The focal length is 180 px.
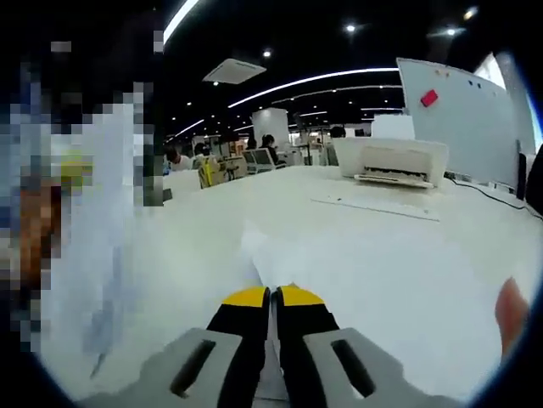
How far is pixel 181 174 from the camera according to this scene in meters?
1.858

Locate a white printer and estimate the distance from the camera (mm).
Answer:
(394, 161), 494 mm

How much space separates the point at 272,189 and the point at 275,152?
263.8cm

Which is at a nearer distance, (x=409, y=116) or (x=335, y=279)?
(x=335, y=279)

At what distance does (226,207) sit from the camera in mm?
419

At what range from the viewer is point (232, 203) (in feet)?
1.476

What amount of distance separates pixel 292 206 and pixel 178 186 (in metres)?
1.872

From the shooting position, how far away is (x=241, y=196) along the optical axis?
0.506 m

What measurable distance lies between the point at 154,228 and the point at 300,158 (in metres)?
3.473

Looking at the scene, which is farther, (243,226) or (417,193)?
(417,193)

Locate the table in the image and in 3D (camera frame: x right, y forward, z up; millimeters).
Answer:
[204, 229], at (-122, 305, -42)

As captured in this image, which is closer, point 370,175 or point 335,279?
point 335,279

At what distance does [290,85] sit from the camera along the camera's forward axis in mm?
3791

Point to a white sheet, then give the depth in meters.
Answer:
(372, 272), 0.153 meters

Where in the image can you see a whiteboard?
[462,110]

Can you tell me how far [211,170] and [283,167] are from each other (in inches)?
50.90

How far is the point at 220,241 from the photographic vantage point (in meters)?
0.257

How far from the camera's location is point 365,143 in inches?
20.01

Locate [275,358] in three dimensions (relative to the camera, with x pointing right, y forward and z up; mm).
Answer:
(2, 87, -100)

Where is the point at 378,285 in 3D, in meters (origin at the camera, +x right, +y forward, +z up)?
(0.101, 0.135, -0.074)

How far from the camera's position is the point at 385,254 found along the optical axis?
0.176 meters
